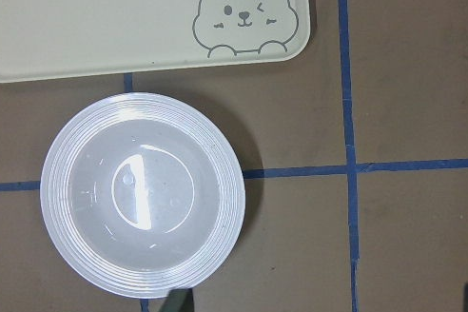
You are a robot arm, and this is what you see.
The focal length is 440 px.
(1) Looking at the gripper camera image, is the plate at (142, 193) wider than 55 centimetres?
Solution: no
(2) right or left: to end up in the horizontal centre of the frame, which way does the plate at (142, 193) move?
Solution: right
